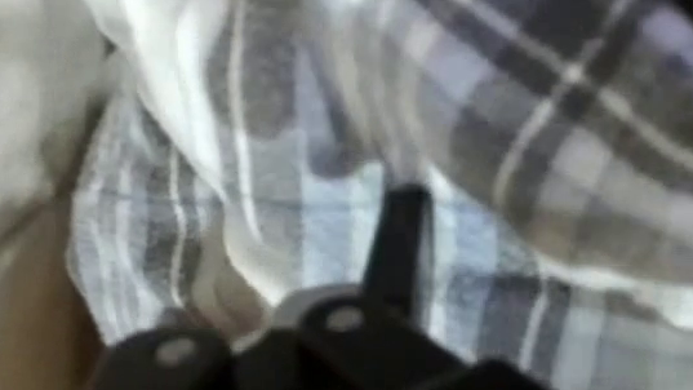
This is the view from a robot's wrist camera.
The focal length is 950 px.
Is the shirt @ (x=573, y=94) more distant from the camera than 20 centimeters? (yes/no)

no

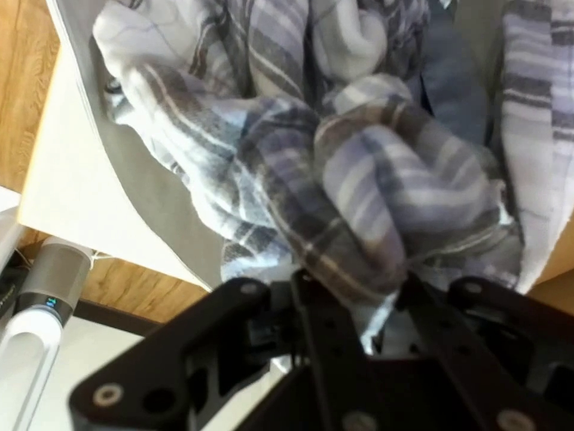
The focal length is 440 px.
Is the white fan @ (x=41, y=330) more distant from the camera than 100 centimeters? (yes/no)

yes

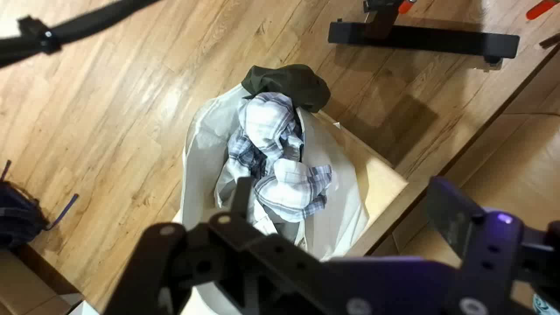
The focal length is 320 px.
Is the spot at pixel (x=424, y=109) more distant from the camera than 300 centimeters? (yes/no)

no

